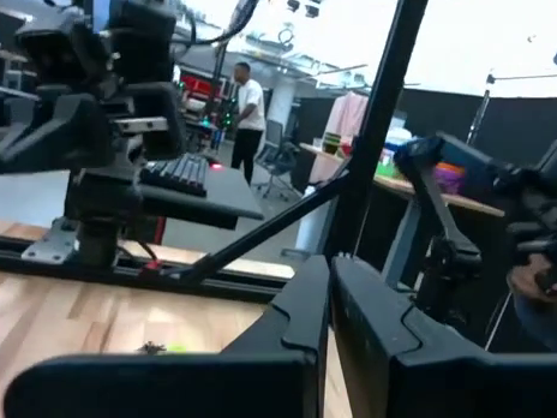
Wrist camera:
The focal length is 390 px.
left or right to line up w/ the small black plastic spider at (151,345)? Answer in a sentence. In the photo, the small black plastic spider at (151,345) is found to the left of the gripper.
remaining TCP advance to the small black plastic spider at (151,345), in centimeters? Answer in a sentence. Along the gripper's pointing direction, the small black plastic spider at (151,345) lies ahead of the fingertips by 25.9 cm.
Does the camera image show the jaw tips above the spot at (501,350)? Yes.
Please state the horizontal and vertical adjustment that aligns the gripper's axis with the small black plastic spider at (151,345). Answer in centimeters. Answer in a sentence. Aligning the claw with the small black plastic spider at (151,345) in the end effector's frame takes 17.2 cm to the left and 24.2 cm down.
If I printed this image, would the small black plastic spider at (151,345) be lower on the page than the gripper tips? Yes.
